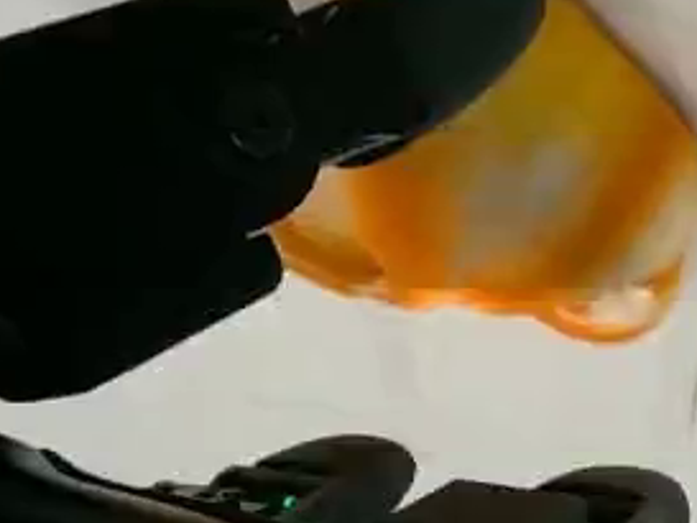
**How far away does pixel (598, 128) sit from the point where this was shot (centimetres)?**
about 19.7 centimetres

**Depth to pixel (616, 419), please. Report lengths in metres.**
about 0.290 metres

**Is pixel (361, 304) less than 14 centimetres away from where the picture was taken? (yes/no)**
no

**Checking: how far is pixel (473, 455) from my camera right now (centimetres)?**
about 32.6 centimetres

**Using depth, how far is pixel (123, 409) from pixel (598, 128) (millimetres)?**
about 235 millimetres

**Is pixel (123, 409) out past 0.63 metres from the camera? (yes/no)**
no

